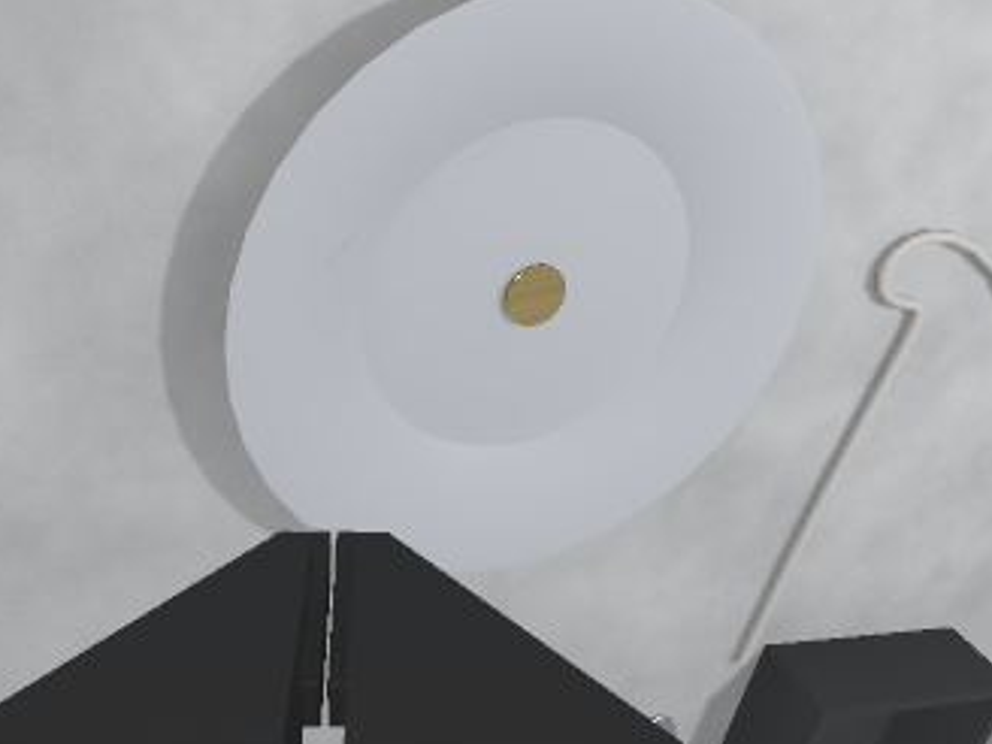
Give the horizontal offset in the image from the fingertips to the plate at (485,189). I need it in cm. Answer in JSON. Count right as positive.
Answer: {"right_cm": 3.5}
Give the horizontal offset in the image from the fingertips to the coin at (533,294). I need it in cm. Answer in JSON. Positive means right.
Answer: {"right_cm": 5.1}
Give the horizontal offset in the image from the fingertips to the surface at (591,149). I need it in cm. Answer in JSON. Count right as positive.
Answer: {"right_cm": 6.6}
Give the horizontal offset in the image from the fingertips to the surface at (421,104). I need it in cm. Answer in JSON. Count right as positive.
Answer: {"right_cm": 1.6}
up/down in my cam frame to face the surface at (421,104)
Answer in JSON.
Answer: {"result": "up"}
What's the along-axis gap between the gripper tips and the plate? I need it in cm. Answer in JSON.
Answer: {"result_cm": 18.4}
